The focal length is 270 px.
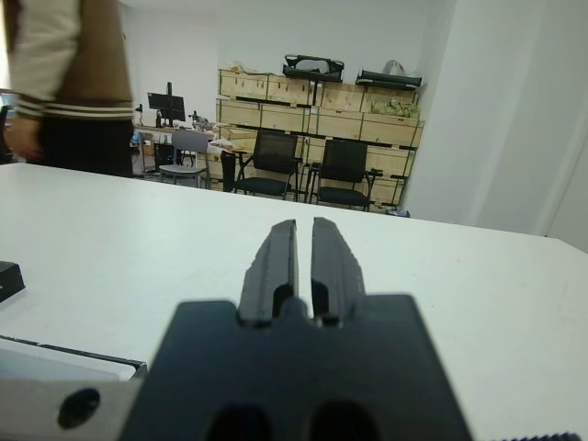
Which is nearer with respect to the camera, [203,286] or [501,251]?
[203,286]

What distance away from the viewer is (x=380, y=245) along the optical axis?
486 millimetres

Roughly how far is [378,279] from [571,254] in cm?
52.2

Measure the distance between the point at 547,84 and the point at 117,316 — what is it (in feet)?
10.364

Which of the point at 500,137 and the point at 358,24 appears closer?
the point at 500,137

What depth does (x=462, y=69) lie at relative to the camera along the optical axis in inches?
92.71

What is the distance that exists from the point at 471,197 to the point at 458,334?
276.0cm

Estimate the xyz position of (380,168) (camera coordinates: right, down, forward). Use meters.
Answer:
(0.875, -0.760, 3.078)

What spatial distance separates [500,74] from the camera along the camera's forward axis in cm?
226.4

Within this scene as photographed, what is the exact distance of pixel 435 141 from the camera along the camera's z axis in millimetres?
2571

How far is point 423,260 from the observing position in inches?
17.34

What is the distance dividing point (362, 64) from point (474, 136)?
150.7cm

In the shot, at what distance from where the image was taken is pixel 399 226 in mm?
633

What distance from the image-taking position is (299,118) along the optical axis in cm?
309.8

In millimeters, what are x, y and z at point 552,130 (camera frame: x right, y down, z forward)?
(2074, -873, 2220)

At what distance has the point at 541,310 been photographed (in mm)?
326

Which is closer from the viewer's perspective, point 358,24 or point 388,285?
point 388,285

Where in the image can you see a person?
[64,83]
